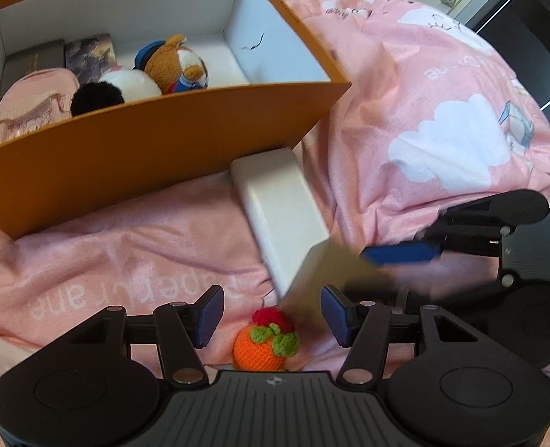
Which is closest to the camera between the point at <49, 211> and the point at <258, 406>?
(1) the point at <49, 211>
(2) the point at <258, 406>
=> 2
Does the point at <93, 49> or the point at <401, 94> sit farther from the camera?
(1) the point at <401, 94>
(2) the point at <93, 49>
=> 1
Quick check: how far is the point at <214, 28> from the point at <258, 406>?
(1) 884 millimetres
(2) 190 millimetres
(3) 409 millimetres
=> 3
